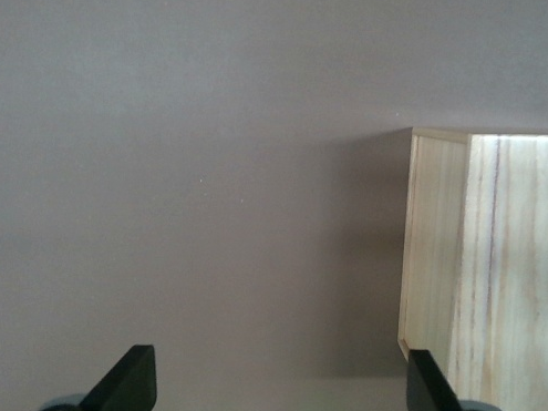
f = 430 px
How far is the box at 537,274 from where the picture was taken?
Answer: Roughly 433 mm
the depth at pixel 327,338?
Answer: Roughly 691 mm
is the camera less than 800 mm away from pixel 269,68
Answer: Yep
